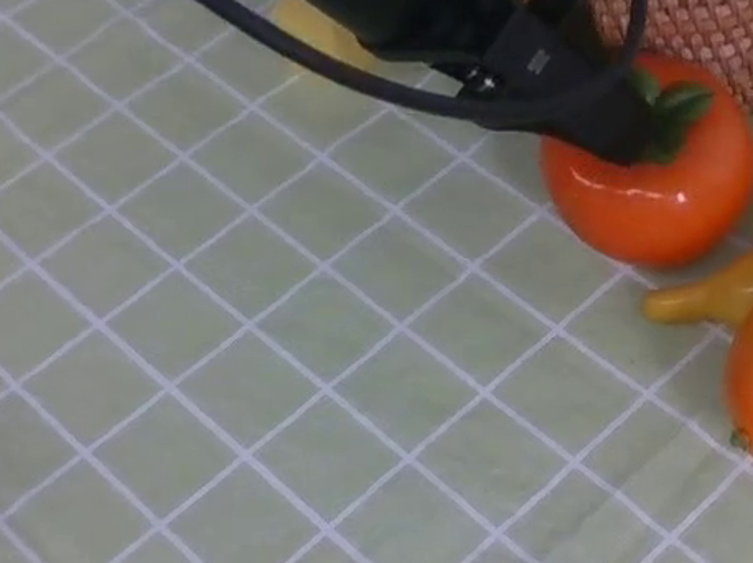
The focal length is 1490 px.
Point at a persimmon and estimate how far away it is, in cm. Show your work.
Pixel: (654, 208)
Edges: (579, 237), (735, 100)
Size in pixels = √((735 - 579)² + (237 - 100)²) = 208 px
Real size ≈ 7.9 cm
Depth = focal length · real size / size in pixels = 1490 · 7.9 / 208 = 56.6 cm
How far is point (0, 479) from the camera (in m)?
0.57
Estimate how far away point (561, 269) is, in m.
0.60
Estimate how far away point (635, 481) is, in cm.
54.1
